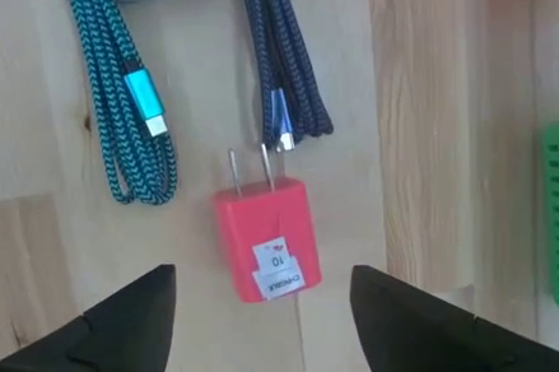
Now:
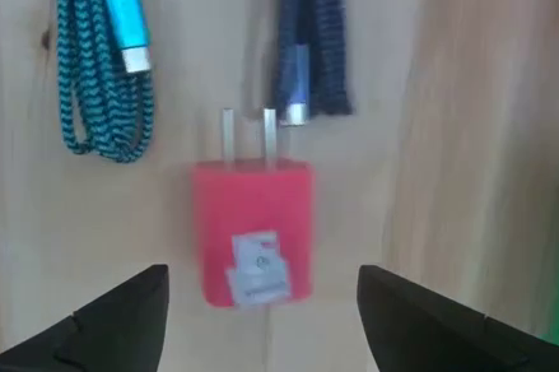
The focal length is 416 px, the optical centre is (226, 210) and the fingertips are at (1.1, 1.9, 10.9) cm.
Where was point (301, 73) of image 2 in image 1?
[282, 110]
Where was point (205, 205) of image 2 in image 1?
[227, 226]
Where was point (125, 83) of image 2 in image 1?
[150, 143]
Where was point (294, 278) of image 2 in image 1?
[305, 270]
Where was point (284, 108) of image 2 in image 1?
[276, 139]
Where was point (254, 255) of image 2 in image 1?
[270, 257]
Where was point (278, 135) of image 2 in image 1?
[275, 160]
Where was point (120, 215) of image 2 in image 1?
[163, 245]
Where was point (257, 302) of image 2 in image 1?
[280, 294]
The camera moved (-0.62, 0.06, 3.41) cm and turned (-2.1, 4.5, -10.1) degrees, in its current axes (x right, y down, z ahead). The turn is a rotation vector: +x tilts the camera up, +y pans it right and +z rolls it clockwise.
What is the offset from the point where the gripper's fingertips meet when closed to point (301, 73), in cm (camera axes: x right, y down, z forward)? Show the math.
Match in image 1: (282, 110)
Lens distortion: small
With the camera's turn undone = (282, 110) rotated by (2.1, -4.5, 10.1) degrees = (267, 103)
Shift in x = 267 - 301 = -34 px
Pixels from centre = 267 - 226 = 41 px
Depth = (focal length * move right - pixels from centre * move ahead) / shift = (416 * (-0.62) - 41 * 3.41) / (-34) = (-257.92 - 139.81) / (-34) = -397.73 / (-34) = 11.7 cm
Right of the camera = (x - centre x) * depth / focal length = (301 - 226) * 11.7 / 416 = 2.1 cm
Down from the camera = (y - centre y) * depth / focal length = (73 - 210) * 11.7 / 416 = -3.9 cm
From the fingertips = (right, down, depth) - fingertips = (2.1, -3.9, 11.7) - (1.1, 1.9, 10.9) = (1.0, -5.8, 0.8) cm
Is that point where the fingertips would close? no
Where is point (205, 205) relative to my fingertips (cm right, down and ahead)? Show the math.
Match in image 1: (227, 226)
Lens distortion: small, but the point shifts too little to triangulate reliably
Estimated depth: about 11.1 cm
Right of the camera = (x - centre x) * depth / focal length = (205 - 226) * 11.1 / 416 = -0.6 cm
Down from the camera = (y - centre y) * depth / focal length = (205 - 210) * 11.1 / 416 = -0.1 cm
From the fingertips = (right, down, depth) - fingertips = (-0.6, -0.1, 11.1) - (1.1, 1.9, 10.9) = (-1.7, -2.0, 0.2) cm
Is that point where the fingertips would close? maybe
